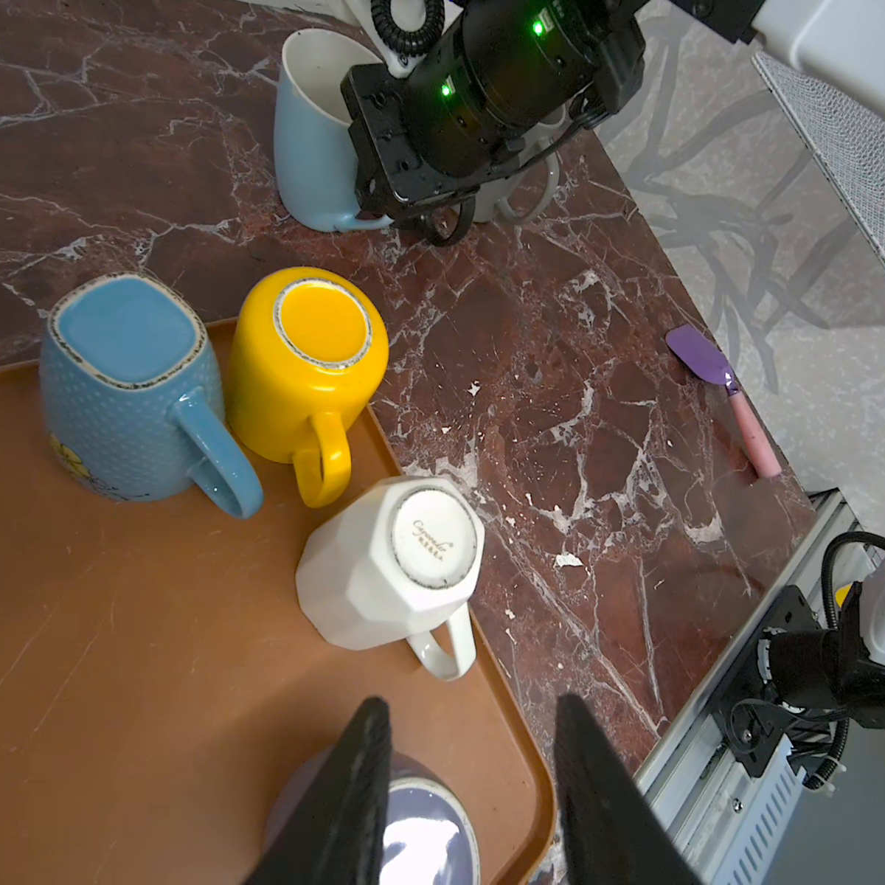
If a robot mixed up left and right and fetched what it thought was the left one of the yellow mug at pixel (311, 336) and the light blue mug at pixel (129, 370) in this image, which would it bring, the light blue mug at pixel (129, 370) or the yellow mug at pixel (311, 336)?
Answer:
The yellow mug.
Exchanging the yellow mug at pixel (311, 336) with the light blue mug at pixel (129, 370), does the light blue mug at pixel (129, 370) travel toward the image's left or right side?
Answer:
Right.
